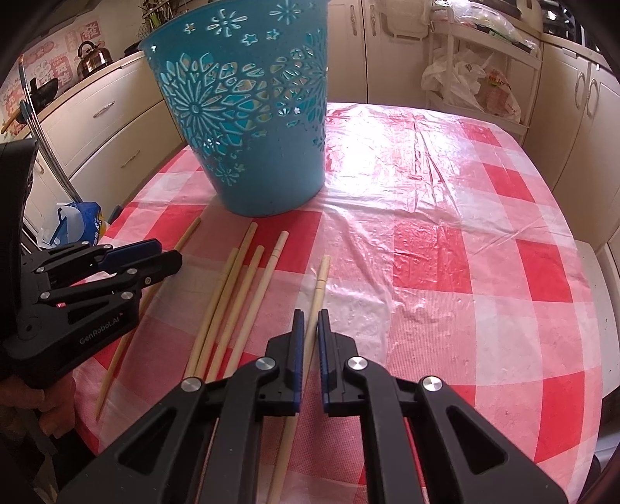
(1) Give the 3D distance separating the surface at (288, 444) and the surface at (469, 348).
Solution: ~0.110 m
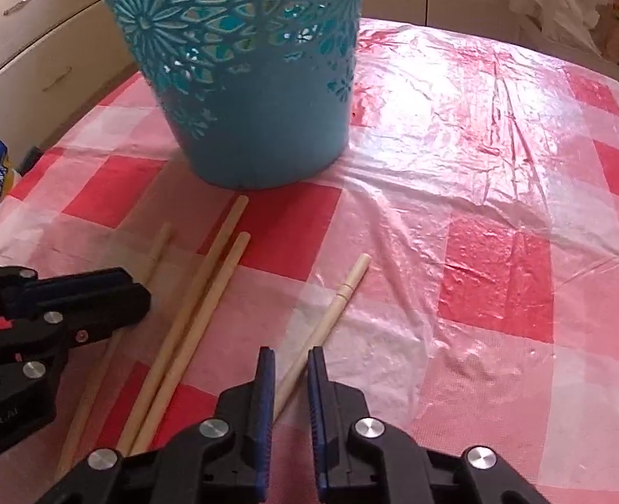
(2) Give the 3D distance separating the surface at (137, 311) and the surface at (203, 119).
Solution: ~0.090 m
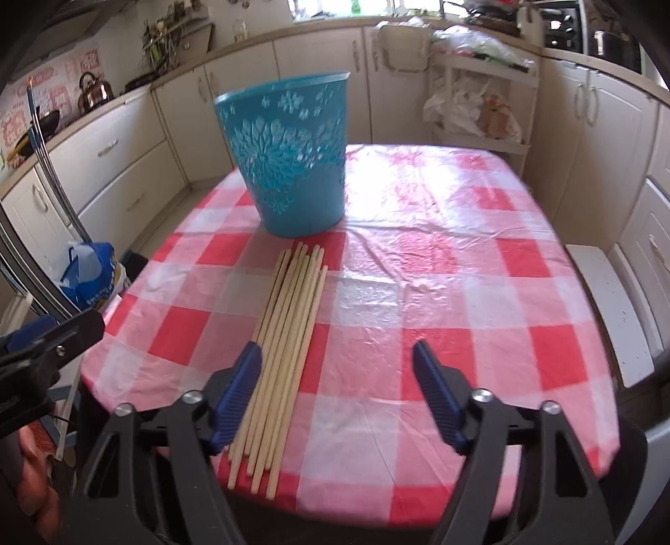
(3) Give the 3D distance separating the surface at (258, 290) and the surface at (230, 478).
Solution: ~0.172 m
